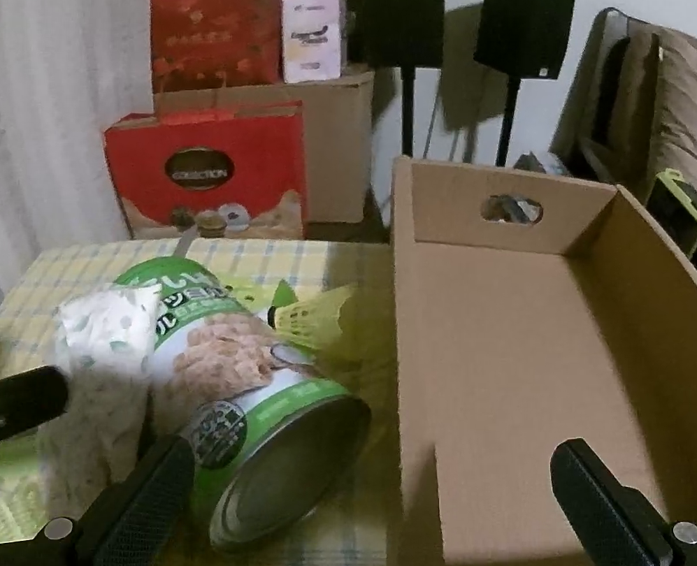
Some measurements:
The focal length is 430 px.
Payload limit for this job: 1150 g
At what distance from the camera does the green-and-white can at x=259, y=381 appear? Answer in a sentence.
Looking through the camera, the green-and-white can at x=259, y=381 is about 17.0 centimeters away.
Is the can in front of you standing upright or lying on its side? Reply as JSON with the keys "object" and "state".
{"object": "can", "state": "lying on its side"}
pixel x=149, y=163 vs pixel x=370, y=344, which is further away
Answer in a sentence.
In terms of distance to the camera, between pixel x=149, y=163 and pixel x=370, y=344 the larger belongs to pixel x=149, y=163.
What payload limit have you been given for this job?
1150 g
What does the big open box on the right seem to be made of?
It seems to be made of cardboard.
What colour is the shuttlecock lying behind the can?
The shuttlecock is yellow.
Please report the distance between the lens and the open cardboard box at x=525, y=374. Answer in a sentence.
The open cardboard box at x=525, y=374 sits 29.2 centimeters from the camera.
